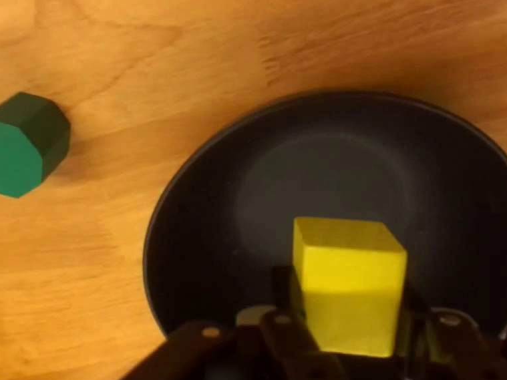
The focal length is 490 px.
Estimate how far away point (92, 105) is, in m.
0.248
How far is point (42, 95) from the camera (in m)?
0.246
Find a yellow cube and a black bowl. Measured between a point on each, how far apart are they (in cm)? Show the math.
Yellow cube: at (349, 251), depth ≈ 14.1 cm
Black bowl: at (369, 156), depth ≈ 25.3 cm
Difference in the image plane ≈ 5.8 cm
Depth difference = 25.3 - 14.1 = 11.2 cm
Total distance = sqrt(difference in the image plane^2 + depth difference^2) = sqrt(5.8^2 + 11.2^2) = 12.6 cm
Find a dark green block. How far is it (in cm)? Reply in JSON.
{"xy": [13, 143], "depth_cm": 21.9}
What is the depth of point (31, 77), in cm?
24.2
